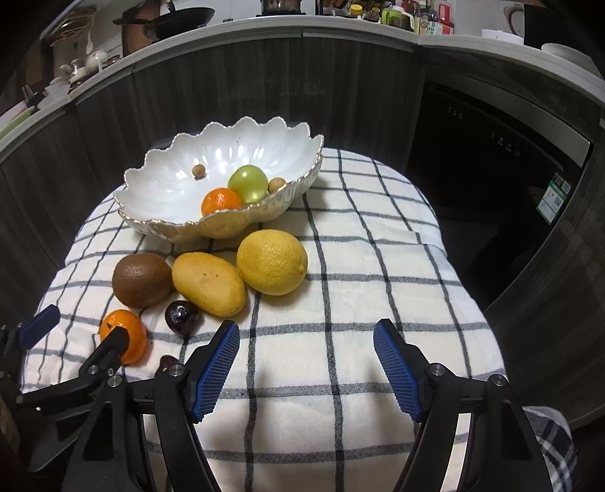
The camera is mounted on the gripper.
If the image were flipped only top to bottom, which side of the lemon at (272, 258) would the dark cherry at (181, 315) be on, left or right?
A: right
B: left
Answer:
B
If the goal is to get the bowl at (160, 198) nearer the photo's vertical midline, should I tap its right or left side?
A: right
B: left
Answer:
B
For a product photo, which of the dark cherry at (181, 315) or the lemon at (272, 258) would fit in the smaller light tent?
A: the lemon
B: the dark cherry
Answer:
B
In a largest-first ranking, would it be wrong to place the lemon at (272, 258) behind the dark cherry at (181, 315)?
A: no
B: yes
Answer:
B
If you nudge a selection box from the lemon at (272, 258) to the dark cherry at (181, 315) on this image using arrow keys, do you press left or right?
A: right
B: left
Answer:
B
